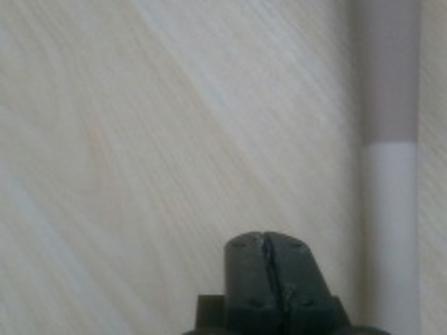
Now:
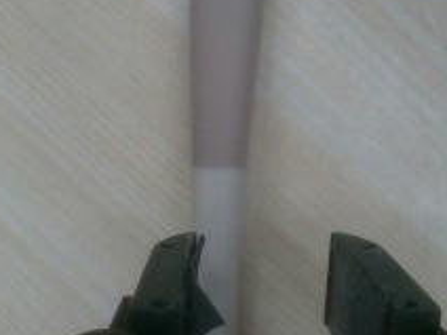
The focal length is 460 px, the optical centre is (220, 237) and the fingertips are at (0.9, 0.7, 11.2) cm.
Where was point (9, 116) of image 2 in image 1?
[284, 71]
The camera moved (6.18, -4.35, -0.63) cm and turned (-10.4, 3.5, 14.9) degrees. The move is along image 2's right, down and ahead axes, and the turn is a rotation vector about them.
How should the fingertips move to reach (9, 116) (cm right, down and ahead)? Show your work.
Same point in image 1: (284, 71)
Lens distortion: small
With the camera's turn undone = (284, 71) rotated by (10.4, -3.5, -14.9) degrees = (200, -38)
Parallax in x = 200 - 9 = 191 px
Pixels from centre = 200 - 220 = -20 px
Depth = (focal length * move right - pixels from centre * move ahead) / parallax = (460 * 6.18 - (-20) * (-0.63)) / 191 = (2842.8 - 12.6) / 191 = 2830.2 / 191 = 14.8 cm
Right of the camera = (x - centre x) * depth / focal length = (9 - 220) * 14.8 / 460 = -6.8 cm
Down from the camera = (y - centre y) * depth / focal length = (116 - 237) * 14.8 / 460 = -3.9 cm
Offset = (right, down, depth) - fingertips = (-6.8, -3.9, 14.8) - (0.9, 0.7, 11.2) = (-7.7, -4.6, 3.6) cm
Between the fingers? no
